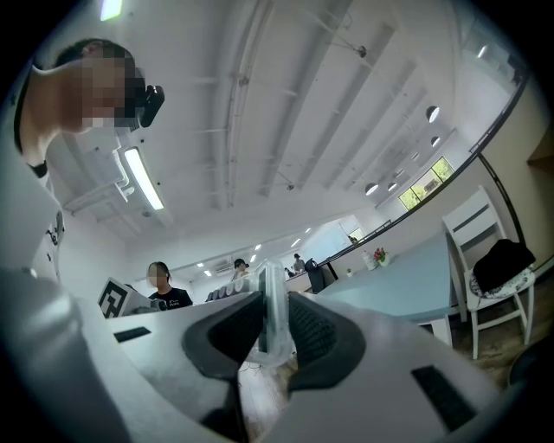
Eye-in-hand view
* **range to the spot at (183, 235) (m):** 2.70
* **the spot at (284, 304) depth estimate (m):** 0.10
* **the spot at (201, 272) range from camera (m):** 5.56
* **viewer distance to the spot at (337, 125) (m):** 2.69
